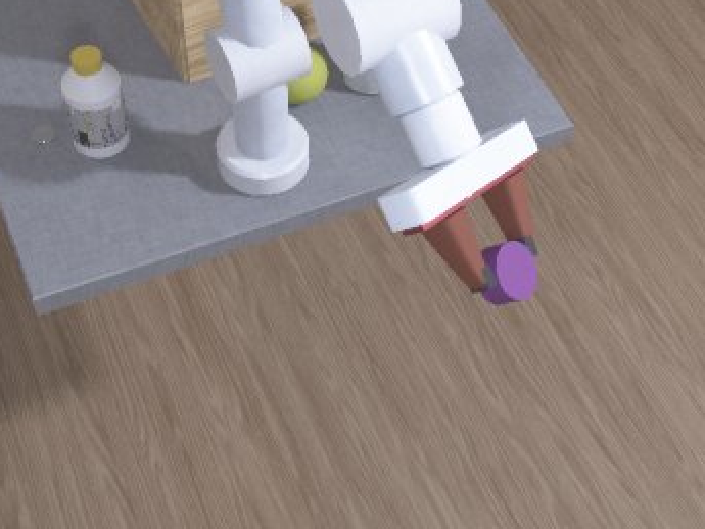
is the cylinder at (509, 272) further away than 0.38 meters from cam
yes
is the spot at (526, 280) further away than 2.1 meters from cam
no
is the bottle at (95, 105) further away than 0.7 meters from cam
yes
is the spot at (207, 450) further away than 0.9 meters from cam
yes
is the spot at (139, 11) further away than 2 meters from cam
no
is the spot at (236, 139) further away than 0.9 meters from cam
yes
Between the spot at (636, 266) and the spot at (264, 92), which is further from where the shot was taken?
spot at (636, 266)
